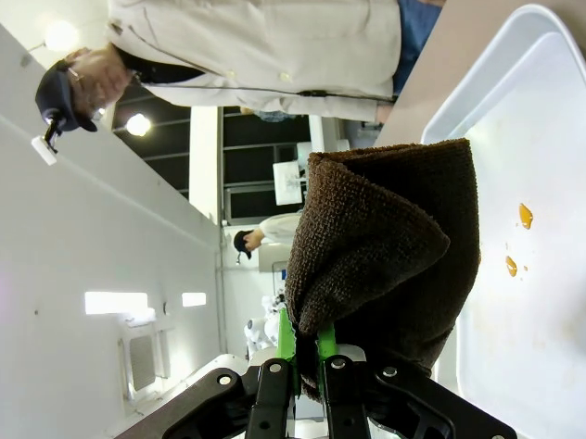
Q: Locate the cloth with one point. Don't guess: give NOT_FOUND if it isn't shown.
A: (387, 249)
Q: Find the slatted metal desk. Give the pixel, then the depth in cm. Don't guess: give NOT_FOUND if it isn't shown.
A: NOT_FOUND
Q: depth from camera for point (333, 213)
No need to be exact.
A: 10cm.
